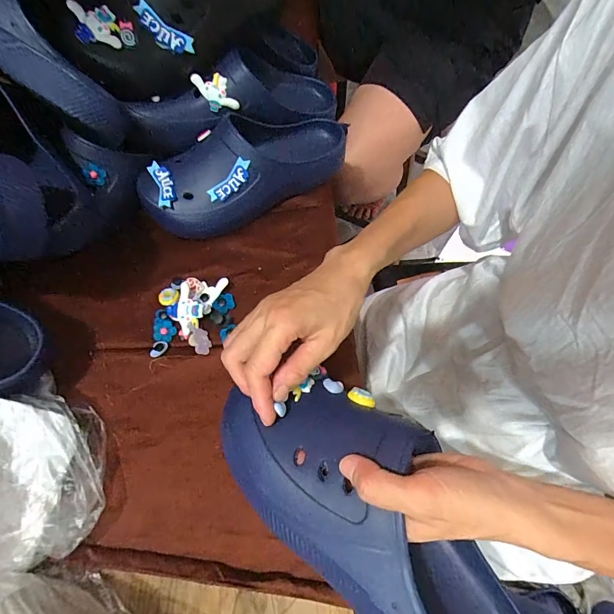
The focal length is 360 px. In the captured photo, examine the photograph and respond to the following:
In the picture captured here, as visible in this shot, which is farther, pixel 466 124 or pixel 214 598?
pixel 466 124

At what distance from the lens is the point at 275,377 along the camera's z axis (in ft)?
0.882

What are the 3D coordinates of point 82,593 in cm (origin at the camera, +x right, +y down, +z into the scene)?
(-19.1, 24.4, 30.8)

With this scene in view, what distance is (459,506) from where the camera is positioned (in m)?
0.203

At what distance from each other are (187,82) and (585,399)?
1.697ft

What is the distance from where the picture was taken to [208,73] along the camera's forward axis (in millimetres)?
442

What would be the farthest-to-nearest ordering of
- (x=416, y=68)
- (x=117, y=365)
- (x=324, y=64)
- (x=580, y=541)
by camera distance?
(x=324, y=64) > (x=416, y=68) > (x=117, y=365) > (x=580, y=541)

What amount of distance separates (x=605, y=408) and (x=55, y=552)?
436 mm

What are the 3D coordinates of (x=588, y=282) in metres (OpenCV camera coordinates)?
(0.185, -0.016, 0.238)

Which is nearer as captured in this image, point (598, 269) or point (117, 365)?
point (598, 269)

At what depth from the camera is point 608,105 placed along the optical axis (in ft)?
0.748

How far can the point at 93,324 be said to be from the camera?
1.418ft

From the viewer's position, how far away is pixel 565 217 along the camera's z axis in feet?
0.896

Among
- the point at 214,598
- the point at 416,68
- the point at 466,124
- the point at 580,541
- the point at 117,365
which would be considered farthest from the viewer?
the point at 416,68

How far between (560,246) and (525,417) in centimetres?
17.1

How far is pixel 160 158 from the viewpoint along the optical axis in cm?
45.5

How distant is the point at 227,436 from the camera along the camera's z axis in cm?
28.8

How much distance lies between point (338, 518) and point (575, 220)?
0.266m

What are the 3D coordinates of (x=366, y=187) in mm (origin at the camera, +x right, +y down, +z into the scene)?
(112, -223, 676)

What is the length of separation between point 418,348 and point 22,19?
1.811ft

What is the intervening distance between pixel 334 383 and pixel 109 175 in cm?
37.6

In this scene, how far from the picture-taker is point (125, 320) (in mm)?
433

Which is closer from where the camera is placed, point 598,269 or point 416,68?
point 598,269
